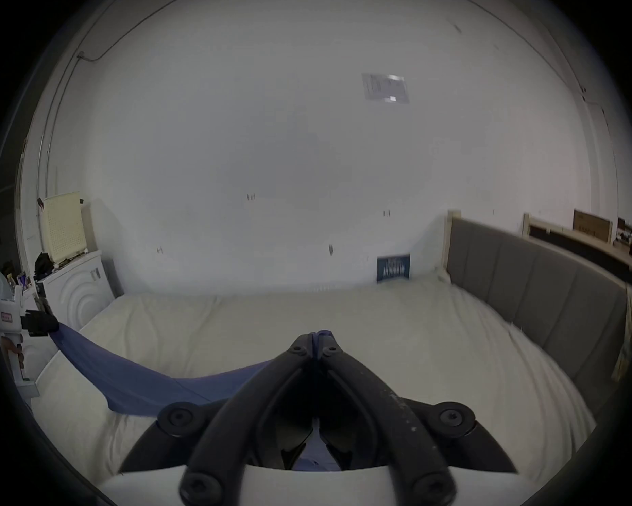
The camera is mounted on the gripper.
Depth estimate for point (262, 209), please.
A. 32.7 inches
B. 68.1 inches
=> A. 32.7 inches
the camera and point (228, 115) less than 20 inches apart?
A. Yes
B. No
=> B. No
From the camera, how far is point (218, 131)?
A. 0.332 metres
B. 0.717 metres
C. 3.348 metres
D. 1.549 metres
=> B. 0.717 metres
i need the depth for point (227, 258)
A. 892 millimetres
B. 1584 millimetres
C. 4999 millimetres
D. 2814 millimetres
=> A. 892 millimetres
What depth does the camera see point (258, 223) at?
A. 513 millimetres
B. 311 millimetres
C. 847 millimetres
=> C. 847 millimetres
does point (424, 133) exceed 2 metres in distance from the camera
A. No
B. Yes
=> A. No
